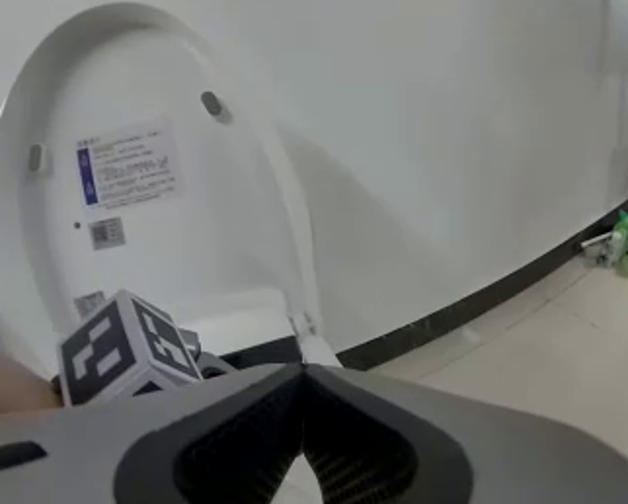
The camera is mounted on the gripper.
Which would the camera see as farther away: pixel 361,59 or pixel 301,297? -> Pixel 361,59.
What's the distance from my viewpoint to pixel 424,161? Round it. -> 68 centimeters.
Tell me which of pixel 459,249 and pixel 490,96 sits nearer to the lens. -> Pixel 490,96.
